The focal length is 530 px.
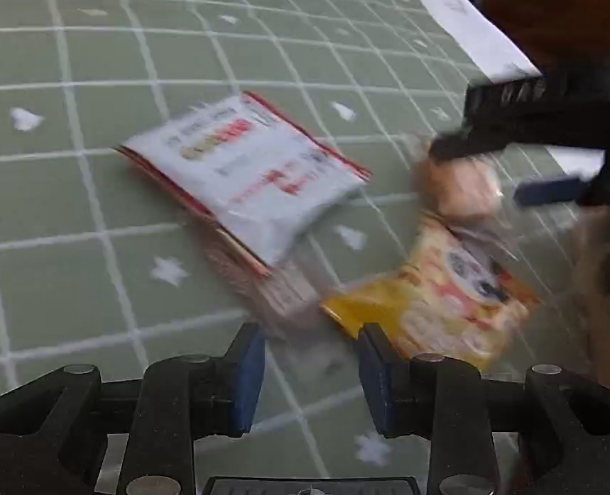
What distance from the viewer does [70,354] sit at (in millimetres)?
178

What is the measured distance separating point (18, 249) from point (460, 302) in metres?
0.195

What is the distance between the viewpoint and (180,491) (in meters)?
0.063

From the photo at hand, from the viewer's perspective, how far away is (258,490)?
0.207 ft

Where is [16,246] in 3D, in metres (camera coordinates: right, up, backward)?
(-0.116, -0.001, -0.192)

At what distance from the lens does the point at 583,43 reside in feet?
2.994

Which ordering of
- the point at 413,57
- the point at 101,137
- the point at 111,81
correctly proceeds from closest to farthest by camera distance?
the point at 101,137, the point at 111,81, the point at 413,57

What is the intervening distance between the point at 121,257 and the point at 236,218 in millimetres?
51

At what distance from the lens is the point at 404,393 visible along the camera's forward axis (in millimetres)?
101

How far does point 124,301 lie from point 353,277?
11.1 centimetres

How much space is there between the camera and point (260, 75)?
32.6cm

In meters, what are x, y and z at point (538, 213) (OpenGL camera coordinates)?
(0.177, 0.024, -0.373)

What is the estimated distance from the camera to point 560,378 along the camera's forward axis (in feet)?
0.293

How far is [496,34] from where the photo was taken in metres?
0.573

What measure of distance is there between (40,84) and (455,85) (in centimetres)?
34.4

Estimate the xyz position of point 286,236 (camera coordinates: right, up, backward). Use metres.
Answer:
(-0.008, 0.005, -0.228)

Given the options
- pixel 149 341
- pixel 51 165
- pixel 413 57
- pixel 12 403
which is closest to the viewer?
pixel 12 403

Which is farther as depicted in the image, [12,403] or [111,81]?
[111,81]

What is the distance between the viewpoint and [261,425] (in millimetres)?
195

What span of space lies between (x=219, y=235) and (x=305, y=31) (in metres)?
0.234

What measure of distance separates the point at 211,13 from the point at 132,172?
17.1 centimetres

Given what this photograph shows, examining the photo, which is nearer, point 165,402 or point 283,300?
point 165,402

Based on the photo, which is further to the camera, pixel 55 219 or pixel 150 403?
pixel 55 219
